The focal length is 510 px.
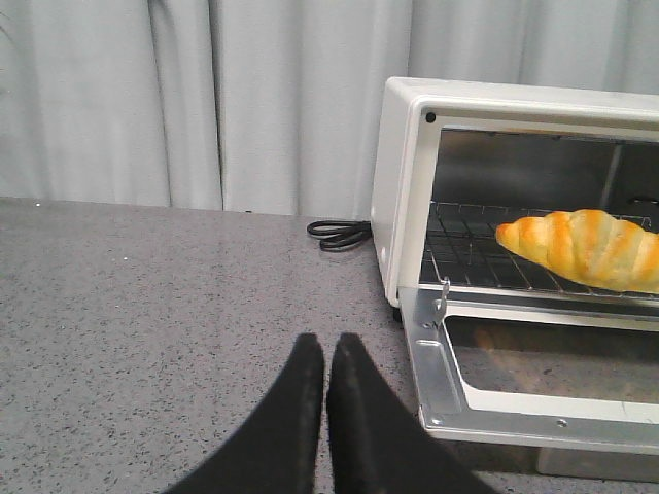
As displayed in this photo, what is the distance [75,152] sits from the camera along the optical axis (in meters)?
0.69

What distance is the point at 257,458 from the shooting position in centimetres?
6.7

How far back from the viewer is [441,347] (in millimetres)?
366

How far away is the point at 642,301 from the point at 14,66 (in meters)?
0.75

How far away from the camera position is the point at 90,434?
0.32 metres

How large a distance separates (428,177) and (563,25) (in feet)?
1.26

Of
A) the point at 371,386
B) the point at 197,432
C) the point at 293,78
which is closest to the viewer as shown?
the point at 371,386

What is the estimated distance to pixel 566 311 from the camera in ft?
1.39

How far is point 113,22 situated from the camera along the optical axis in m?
0.63

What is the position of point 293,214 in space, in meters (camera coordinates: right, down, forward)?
(-0.051, -0.016, 0.718)

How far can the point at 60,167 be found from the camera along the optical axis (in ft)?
2.29

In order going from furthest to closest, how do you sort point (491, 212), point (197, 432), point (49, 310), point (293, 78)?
point (293, 78), point (491, 212), point (49, 310), point (197, 432)

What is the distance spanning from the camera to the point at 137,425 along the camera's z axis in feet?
1.08

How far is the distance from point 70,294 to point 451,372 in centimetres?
35.1

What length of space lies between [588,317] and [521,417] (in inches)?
6.17

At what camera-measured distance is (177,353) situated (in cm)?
40.3

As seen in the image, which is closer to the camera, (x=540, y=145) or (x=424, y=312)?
(x=424, y=312)

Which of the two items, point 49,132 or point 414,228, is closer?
point 414,228

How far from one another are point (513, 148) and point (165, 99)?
1.435 feet

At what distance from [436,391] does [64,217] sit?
53.4 centimetres

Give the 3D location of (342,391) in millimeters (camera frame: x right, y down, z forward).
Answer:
(2, 29, 88)

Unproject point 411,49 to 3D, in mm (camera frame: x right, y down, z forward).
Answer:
(107, -232, 670)

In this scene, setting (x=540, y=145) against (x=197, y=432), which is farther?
(x=540, y=145)
